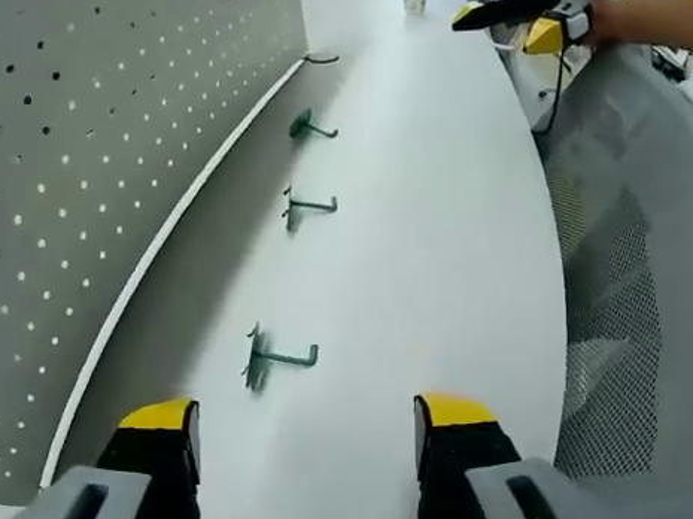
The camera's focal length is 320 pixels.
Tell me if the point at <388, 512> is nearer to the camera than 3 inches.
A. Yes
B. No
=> B
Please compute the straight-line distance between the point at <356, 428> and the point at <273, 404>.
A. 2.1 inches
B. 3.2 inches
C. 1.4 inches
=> A
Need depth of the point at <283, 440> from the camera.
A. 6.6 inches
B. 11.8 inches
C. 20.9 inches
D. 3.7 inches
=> A
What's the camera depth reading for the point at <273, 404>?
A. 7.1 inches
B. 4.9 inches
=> A
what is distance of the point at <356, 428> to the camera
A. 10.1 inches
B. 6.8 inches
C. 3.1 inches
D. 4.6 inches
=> B
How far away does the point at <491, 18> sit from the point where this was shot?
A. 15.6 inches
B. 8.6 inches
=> B
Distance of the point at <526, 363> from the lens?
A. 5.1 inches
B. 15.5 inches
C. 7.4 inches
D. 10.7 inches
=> C
